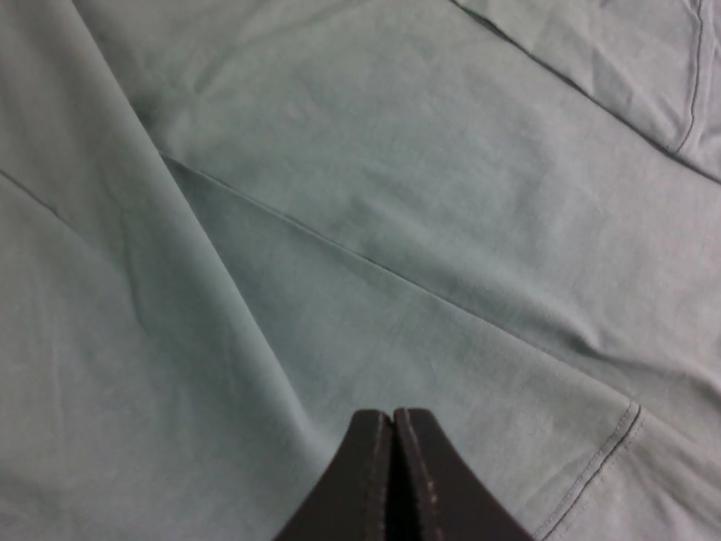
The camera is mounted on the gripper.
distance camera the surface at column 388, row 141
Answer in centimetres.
~30.7 cm
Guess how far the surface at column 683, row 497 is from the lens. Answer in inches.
~10.4 in
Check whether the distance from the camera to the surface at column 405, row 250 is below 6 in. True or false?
false
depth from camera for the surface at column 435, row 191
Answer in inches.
~11.8 in
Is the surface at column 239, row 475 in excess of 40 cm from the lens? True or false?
false
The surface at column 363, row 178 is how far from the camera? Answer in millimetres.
~297 mm
